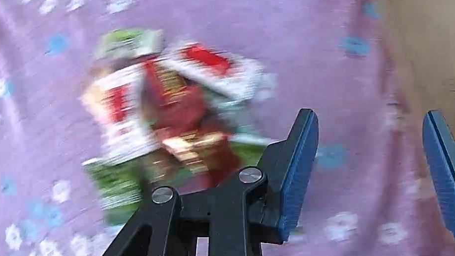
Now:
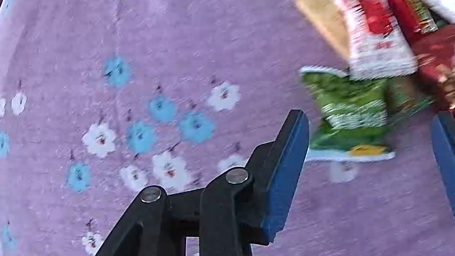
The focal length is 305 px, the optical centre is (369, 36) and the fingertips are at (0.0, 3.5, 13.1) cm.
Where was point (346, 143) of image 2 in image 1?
[120, 218]
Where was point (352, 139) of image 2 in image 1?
[121, 215]
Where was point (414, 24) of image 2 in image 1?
[159, 98]
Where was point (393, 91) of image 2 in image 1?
[145, 169]
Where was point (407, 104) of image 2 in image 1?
[165, 177]
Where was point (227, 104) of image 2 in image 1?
[64, 197]
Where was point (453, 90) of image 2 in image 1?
[195, 157]
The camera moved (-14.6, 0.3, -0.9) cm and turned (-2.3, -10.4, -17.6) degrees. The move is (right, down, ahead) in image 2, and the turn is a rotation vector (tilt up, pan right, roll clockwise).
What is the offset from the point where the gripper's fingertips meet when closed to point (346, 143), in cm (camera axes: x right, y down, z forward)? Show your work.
Same point in image 1: (120, 218)
Lens distortion: too large to triangulate
Depth: about 16.0 cm
Right of the camera: about -1.3 cm
Down from the camera: about 5.9 cm
From the fingertips = (right, down, depth) - fingertips = (-1.3, 5.9, 16.0) - (0.0, 3.5, 13.1) = (-1.3, 2.4, 2.9) cm
Between the fingers? no
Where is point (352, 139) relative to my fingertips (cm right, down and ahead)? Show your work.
Same point in image 1: (121, 215)
Lens distortion: too large to triangulate
Depth: about 15.7 cm
Right of the camera: about -1.0 cm
Down from the camera: about 5.5 cm
From the fingertips = (right, down, depth) - fingertips = (-1.0, 5.5, 15.7) - (0.0, 3.5, 13.1) = (-1.0, 2.0, 2.6) cm
Between the fingers? no
